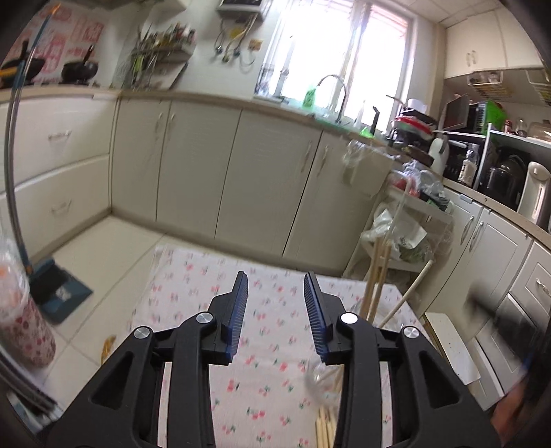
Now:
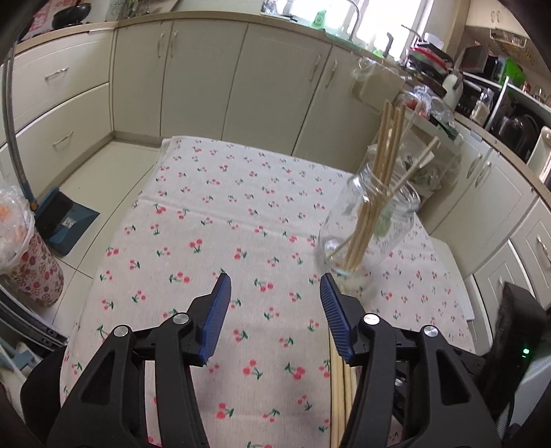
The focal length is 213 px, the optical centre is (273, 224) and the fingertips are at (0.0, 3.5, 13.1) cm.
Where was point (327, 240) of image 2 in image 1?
[317, 363]
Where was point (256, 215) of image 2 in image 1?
[247, 345]
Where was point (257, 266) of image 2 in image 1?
[249, 397]
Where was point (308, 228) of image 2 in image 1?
[298, 353]
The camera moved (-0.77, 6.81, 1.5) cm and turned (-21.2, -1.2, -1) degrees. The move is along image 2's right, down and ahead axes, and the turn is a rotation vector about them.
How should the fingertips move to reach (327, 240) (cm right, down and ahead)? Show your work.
In image 1: (317, 363)
Lens distortion: too large to triangulate
Depth ≈ 23.6 cm
Right of the camera = (x − centre x) × depth ÷ focal length = (327 − 273) × 23.6 ÷ 213 = 6.0 cm
Down from the camera = (y − centre y) × depth ÷ focal length = (240 − 224) × 23.6 ÷ 213 = 1.8 cm
From the fingertips = (right, down, depth) − fingertips = (6.0, 1.8, 23.6) − (0.0, 3.5, 13.1) = (6.0, -1.7, 10.5) cm
Is that point where the fingertips would close? no
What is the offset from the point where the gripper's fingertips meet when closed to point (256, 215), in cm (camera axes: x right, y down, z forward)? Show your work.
In image 1: (247, 345)
Lens distortion: too large to triangulate
Depth ≈ 26.5 cm
Right of the camera = (x − centre x) × depth ÷ focal length = (256 − 273) × 26.5 ÷ 213 = -2.1 cm
Down from the camera = (y − centre y) × depth ÷ focal length = (215 − 224) × 26.5 ÷ 213 = -1.1 cm
From the fingertips = (right, down, depth) − fingertips = (-2.1, -1.1, 26.5) − (0.0, 3.5, 13.1) = (-2.1, -4.6, 13.4) cm
Is that point where the fingertips would close? no
